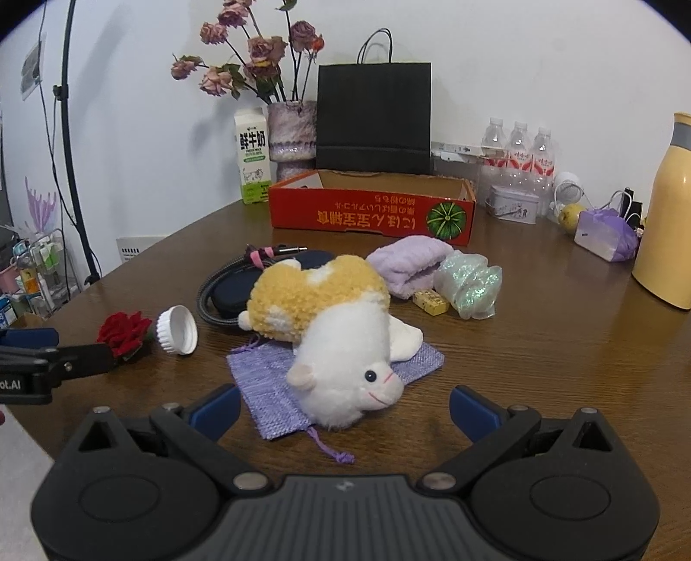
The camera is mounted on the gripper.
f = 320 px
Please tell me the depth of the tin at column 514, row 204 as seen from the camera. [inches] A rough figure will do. 23in
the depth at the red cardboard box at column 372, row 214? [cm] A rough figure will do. 46cm
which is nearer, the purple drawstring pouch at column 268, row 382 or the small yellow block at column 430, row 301 The purple drawstring pouch
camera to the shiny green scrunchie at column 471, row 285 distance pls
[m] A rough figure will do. 0.27m
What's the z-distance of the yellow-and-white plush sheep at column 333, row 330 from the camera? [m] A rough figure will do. 0.18m
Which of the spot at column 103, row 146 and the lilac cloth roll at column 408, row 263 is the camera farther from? The spot at column 103, row 146
